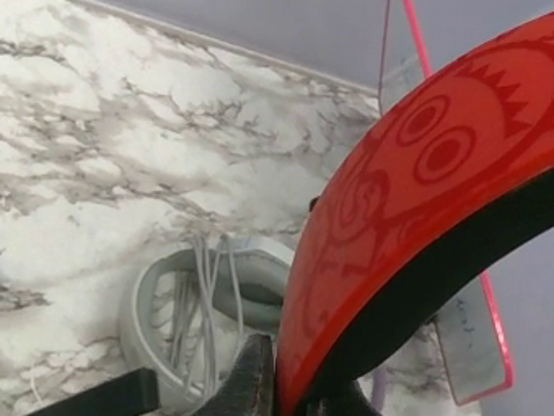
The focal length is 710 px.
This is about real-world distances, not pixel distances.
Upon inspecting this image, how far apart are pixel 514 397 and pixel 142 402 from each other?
0.70m

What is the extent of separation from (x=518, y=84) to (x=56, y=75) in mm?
679

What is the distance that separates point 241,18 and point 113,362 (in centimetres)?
44.4

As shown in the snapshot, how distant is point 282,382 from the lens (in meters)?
0.11

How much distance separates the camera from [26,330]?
0.59 metres

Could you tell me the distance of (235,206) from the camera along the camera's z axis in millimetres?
782

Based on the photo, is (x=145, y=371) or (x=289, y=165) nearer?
(x=145, y=371)

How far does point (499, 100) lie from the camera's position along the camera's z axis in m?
0.09

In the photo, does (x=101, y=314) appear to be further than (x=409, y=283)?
Yes

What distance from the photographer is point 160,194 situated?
727mm

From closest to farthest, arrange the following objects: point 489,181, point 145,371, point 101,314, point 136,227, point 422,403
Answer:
point 489,181
point 145,371
point 101,314
point 136,227
point 422,403

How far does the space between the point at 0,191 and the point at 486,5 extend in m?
0.63

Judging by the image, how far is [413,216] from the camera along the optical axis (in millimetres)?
91

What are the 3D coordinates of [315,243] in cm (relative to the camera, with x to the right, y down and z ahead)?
(0.6, 0.6, 11.4)

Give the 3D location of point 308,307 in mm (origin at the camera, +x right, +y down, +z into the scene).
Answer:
(5, 15, 105)

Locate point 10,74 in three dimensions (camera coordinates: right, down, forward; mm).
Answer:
(-245, -122, 683)

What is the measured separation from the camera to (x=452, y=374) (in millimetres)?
772

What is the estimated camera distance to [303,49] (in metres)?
0.93

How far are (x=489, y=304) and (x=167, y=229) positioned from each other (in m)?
0.32

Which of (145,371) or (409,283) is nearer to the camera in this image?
(409,283)

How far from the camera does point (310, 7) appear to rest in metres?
0.86

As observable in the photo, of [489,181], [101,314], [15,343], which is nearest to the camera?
[489,181]

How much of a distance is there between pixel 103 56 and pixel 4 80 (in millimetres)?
115
